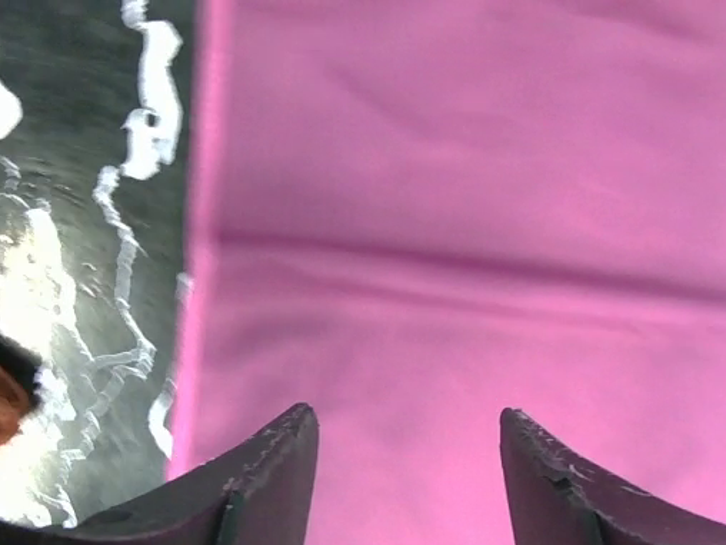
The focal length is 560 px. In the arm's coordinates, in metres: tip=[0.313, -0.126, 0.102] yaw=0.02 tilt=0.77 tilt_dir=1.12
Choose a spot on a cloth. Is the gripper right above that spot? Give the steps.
Cloth: at (586, 215)
Going straight down, the gripper lands at: (325, 353)
Error right in the image ~ 0.128 m
Error up in the image ~ 0.059 m
Image right, in the arm's axes = (cos(yaw), sin(yaw)) = (cos(0.02), sin(0.02)) = (1.000, 0.020)
Image up, in the arm's axes = (-sin(yaw), cos(yaw)) = (-0.020, 1.000)
Move = error right * image right + error up * image up = 0.128 * (1.000, 0.020) + 0.059 * (-0.020, 1.000) = (0.127, 0.062) m
Target = tip + move = (0.313, -0.126) + (0.127, 0.062) = (0.440, -0.064) m
Distance to move = sqrt(0.127**2 + 0.062**2) = 0.141 m
Lined up (within 0.02 m)? 0.141 >= 0.02, so no
